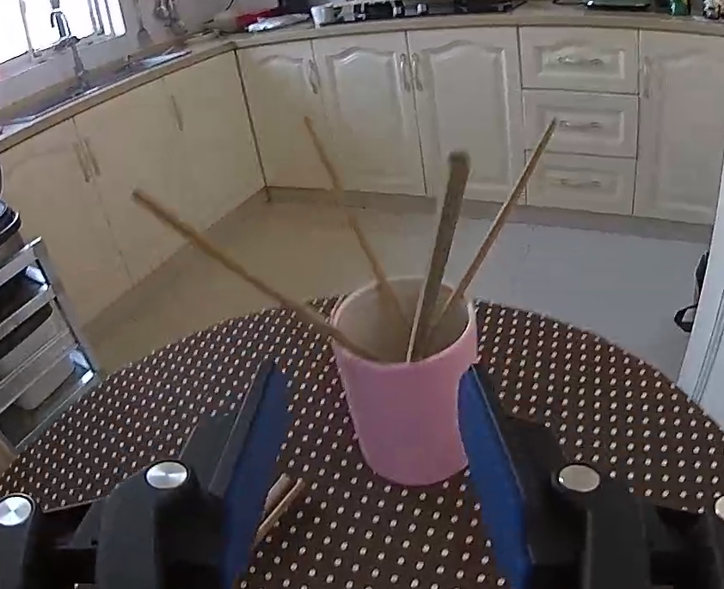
farther from lens, point (x=177, y=375) or the pink cup: point (x=177, y=375)
point (x=284, y=480) depth value (inches): 13.0
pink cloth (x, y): not in frame
loose chopsticks position in the image: (x=278, y=511)
